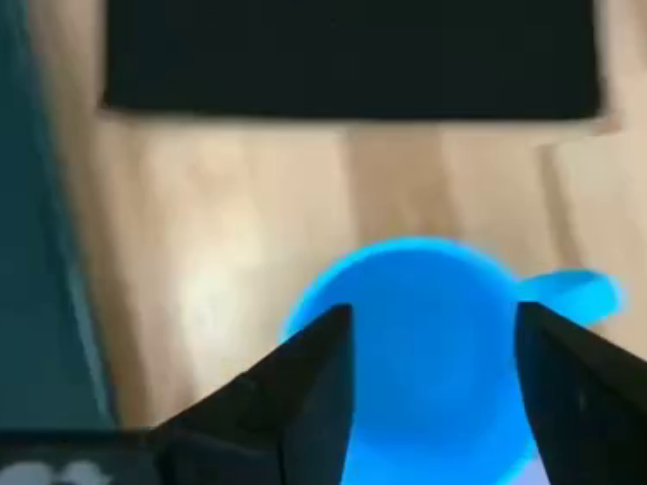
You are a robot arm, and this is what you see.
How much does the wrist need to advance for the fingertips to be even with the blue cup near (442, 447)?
That'd be 4.7 centimetres.
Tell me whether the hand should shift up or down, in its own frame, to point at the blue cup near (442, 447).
Move down.
